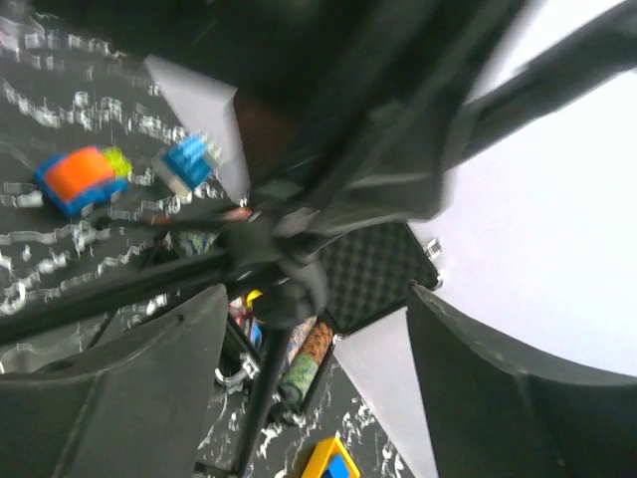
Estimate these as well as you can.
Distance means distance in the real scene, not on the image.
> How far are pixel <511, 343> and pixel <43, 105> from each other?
approx. 550 millimeters
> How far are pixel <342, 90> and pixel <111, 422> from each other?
approx. 81 millimeters
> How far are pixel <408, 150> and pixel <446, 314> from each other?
approx. 55 millimeters
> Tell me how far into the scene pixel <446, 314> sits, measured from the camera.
approx. 110 millimeters
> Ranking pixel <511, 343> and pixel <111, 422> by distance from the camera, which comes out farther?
pixel <511, 343>
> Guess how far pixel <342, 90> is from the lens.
approx. 88 millimeters
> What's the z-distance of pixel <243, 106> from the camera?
approx. 123 millimeters
